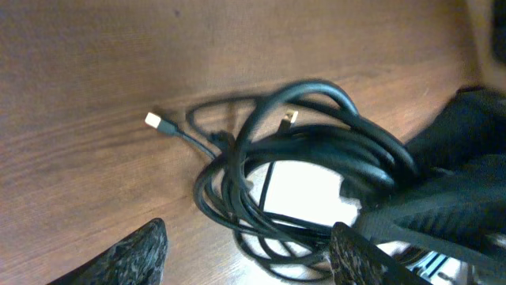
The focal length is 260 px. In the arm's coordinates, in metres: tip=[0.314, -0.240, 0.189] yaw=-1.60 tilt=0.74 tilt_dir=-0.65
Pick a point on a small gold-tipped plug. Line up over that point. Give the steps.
Small gold-tipped plug: at (154, 121)
Going straight down, the gripper lands at: (163, 194)
Error right in the image ~ -0.014 m
Error up in the image ~ 0.075 m
Image right, in the arm's axes = (cos(yaw), sin(yaw)) = (cos(-1.60), sin(-1.60)) = (-0.029, -1.000)
Image up, in the arm's axes = (-sin(yaw), cos(yaw)) = (1.000, -0.029)
Move = error right * image right + error up * image up = -0.014 * (-0.029, -1.000) + 0.075 * (1.000, -0.029) = (0.075, 0.012) m
Goal = tip + move = (0.314, -0.240) + (0.075, 0.012) = (0.389, -0.228) m
Distance to move = sqrt(0.075**2 + 0.012**2) = 0.076 m
Lined up to begin with (within 0.02 m)? 0.076 >= 0.02, so no
